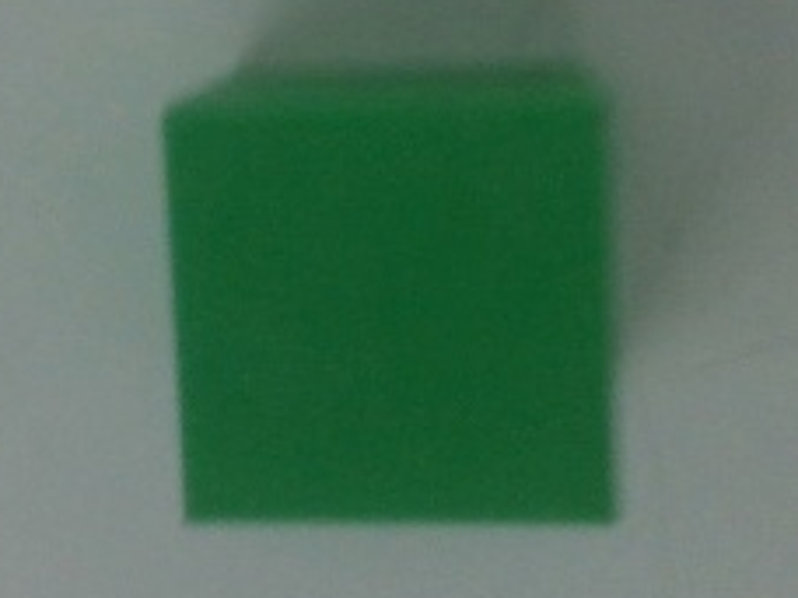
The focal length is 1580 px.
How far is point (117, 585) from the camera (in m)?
0.237
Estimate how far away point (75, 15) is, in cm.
22.4
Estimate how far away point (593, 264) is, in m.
0.187
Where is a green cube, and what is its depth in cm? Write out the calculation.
Location: (390, 246)
Edge pixels: (176, 302), (606, 293)
Apparent size = √((606 − 176)² + (302 − 293)²) = 430 px
Actual size ≈ 5.1 cm
Distance from the camera = focal length × actual size / apparent size = 1580 × 5.1 / 430 = 18.7 cm
